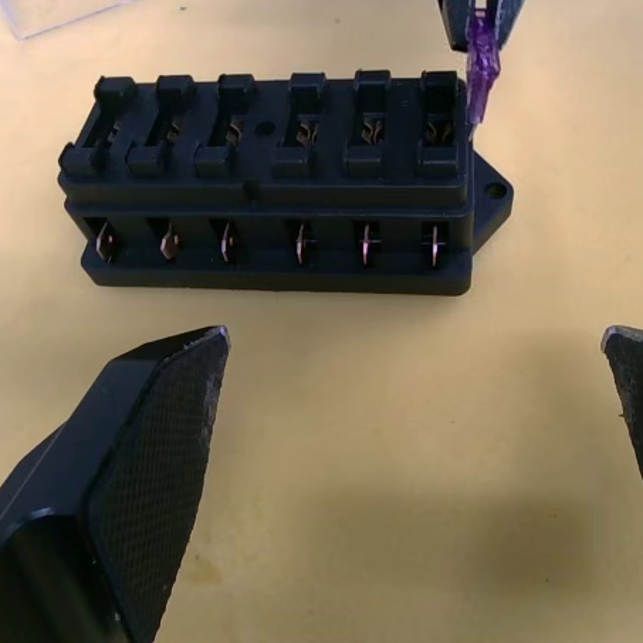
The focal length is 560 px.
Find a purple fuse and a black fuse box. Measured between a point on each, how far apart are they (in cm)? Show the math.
Purple fuse: pixel (483, 67), depth ≈ 10.4 cm
Black fuse box: pixel (303, 182), depth ≈ 11.6 cm
Offset across the image ≈ 4.0 cm
Depth offset = 11.6 - 10.4 = 1.2 cm
Distance = sqrt(offset across the image^2 + depth offset^2) = sqrt(4.0^2 + 1.2^2) = 4.2 cm
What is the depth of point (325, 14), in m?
0.198
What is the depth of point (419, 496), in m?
0.107
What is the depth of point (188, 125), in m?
0.129
